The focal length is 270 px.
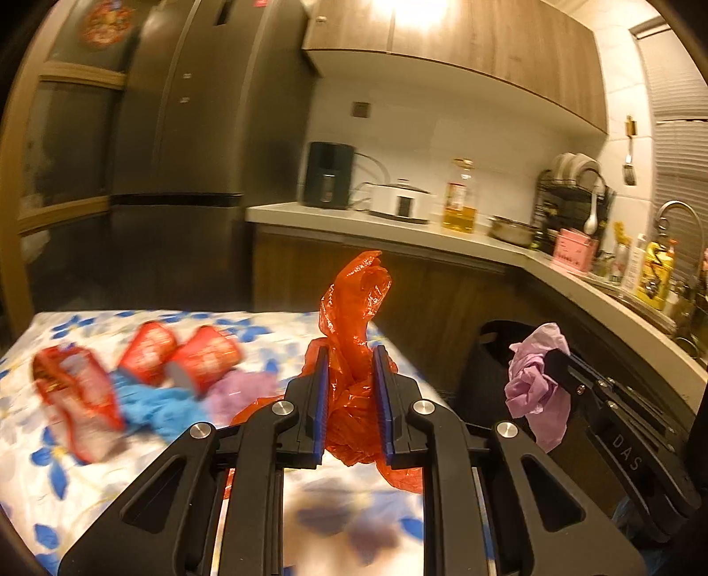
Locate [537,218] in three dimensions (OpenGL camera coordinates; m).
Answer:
(1.029, 0.397, -1.227)

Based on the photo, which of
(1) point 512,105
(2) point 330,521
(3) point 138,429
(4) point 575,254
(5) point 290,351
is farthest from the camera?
(1) point 512,105

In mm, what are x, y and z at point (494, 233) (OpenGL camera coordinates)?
(687, 270, -1173)

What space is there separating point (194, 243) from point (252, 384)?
0.742 meters

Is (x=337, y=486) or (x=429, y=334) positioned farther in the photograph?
(x=429, y=334)

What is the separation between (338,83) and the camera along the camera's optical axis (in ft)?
3.754

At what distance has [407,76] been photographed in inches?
39.44

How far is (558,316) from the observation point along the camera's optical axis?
0.596m

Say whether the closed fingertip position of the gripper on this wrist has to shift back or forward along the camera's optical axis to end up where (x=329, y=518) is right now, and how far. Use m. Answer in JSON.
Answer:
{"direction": "forward", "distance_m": 0.037}

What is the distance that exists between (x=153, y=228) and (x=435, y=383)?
4.113 feet

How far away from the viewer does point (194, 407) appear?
0.760 ft

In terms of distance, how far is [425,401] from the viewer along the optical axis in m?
0.078

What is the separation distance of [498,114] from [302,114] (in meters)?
1.036

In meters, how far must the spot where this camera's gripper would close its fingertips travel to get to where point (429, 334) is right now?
0.884

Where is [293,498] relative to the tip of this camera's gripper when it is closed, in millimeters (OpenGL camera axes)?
(-50, -143, -50)

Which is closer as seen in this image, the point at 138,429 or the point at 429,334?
the point at 138,429

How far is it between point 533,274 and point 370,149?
3.193 ft

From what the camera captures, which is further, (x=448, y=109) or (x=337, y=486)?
(x=448, y=109)

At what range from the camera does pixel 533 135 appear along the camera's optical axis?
1.093 m

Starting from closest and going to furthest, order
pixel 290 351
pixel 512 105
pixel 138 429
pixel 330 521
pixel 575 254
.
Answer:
1. pixel 330 521
2. pixel 138 429
3. pixel 290 351
4. pixel 575 254
5. pixel 512 105

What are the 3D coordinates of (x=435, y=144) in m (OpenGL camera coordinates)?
(0.427, 0.741, -1.208)

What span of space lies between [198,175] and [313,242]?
0.453m

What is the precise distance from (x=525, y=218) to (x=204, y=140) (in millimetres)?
1545

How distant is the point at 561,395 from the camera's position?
126 millimetres

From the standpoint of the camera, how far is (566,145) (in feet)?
3.485

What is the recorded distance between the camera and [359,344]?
0.119m

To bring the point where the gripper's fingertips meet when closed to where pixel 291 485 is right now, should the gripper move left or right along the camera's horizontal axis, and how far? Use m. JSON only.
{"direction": "left", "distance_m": 0.053}
